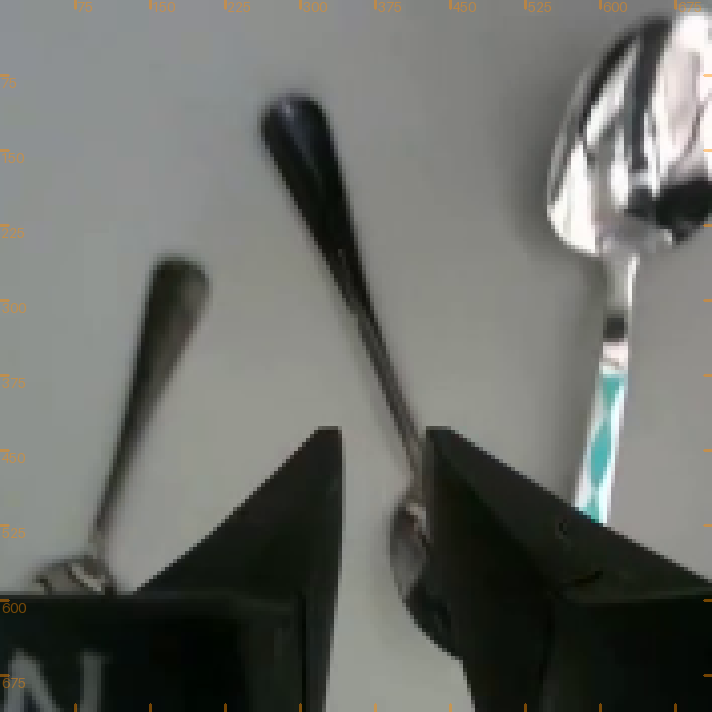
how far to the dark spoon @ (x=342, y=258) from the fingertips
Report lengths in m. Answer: 0.084 m.
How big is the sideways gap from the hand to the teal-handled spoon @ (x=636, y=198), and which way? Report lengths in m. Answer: Right 0.063 m.
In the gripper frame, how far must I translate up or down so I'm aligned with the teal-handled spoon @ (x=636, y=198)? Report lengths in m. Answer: Up 0.036 m.
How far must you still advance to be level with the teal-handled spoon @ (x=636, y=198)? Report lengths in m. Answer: 0.065 m.
